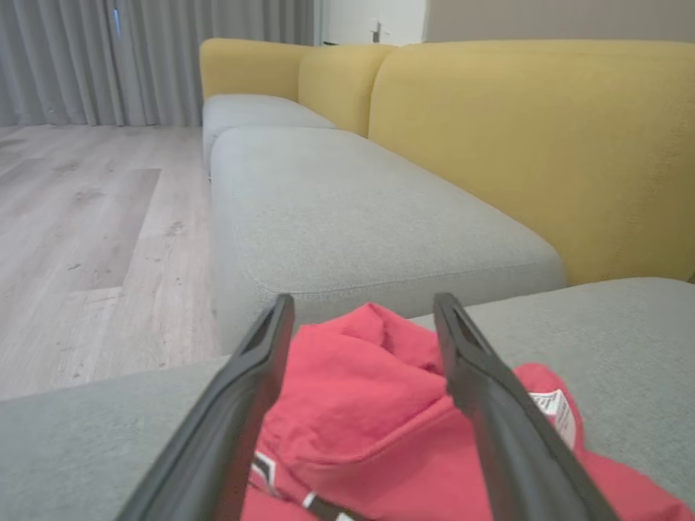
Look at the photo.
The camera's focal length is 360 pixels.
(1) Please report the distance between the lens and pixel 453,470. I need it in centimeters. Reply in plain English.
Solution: Pixel 453,470 appears at a camera distance of 15.3 centimeters.
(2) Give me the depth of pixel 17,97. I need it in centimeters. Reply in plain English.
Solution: The distance between the camera and pixel 17,97 comes out to 262.0 centimeters.
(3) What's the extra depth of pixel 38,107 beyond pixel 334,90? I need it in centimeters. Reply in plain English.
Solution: The range offset of pixel 38,107 beyond pixel 334,90 is 97.9 centimeters.
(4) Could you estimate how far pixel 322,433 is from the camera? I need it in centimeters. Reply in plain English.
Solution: Pixel 322,433 sits 15.9 centimeters from the camera.
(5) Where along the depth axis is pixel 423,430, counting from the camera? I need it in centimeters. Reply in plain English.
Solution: In this image, the depth of pixel 423,430 is roughly 15.5 centimeters.
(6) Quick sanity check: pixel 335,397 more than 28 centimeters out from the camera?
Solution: No.
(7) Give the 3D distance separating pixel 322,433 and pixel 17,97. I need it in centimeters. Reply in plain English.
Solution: Taking depth into account, pixel 322,433 and pixel 17,97 are 368.2 centimeters apart.
